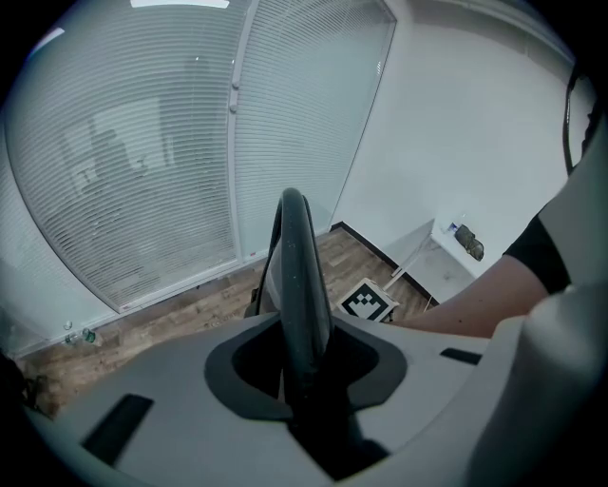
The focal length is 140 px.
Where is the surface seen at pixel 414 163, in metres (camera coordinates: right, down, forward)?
(1.000, -0.745, 1.019)

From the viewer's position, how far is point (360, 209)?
1.635 m

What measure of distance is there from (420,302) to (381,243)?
86.5 centimetres

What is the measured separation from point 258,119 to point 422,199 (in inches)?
57.66

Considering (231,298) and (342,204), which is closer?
(231,298)

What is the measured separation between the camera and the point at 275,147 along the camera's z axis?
0.735 meters

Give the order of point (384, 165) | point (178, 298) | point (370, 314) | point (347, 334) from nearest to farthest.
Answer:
point (347, 334) < point (370, 314) < point (178, 298) < point (384, 165)

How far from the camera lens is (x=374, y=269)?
5.105ft

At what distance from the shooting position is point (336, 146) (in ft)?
3.358

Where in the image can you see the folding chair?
(294, 256)

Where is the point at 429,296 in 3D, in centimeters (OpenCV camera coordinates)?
(149.9, 62.8, 134.8)

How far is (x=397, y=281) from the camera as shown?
150.6 cm

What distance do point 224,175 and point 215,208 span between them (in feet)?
0.675

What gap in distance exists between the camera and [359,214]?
5.485ft

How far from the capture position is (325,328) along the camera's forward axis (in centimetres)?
8.2

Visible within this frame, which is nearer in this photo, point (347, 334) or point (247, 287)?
point (347, 334)

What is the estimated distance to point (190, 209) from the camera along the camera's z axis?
0.652m

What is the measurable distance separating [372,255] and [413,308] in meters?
0.797
